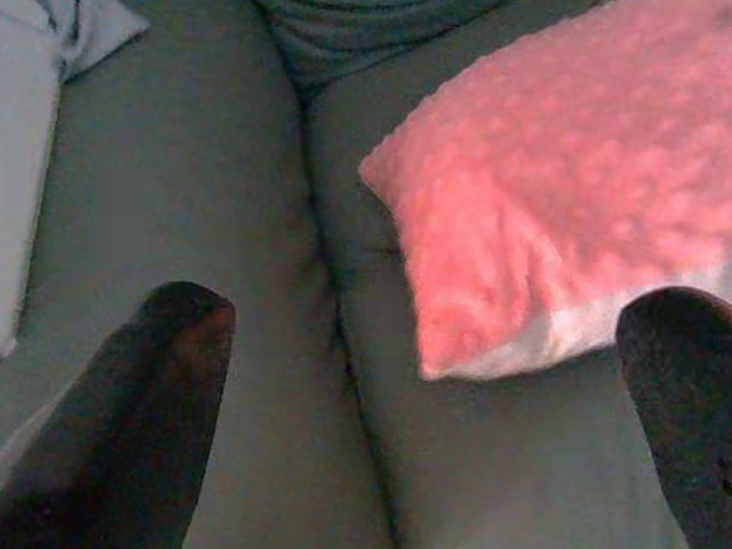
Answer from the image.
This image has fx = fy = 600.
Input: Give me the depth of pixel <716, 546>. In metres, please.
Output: Its depth is about 0.071 m.
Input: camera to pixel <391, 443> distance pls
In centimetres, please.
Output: It's roughly 34.0 cm from the lens.
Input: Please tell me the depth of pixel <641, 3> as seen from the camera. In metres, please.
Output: Estimated at 0.343 m.
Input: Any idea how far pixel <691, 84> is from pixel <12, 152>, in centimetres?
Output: I'd say 39.4 cm.
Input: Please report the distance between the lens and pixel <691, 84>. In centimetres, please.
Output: I'd say 28.7 cm.
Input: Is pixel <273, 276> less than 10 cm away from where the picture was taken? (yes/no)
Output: no
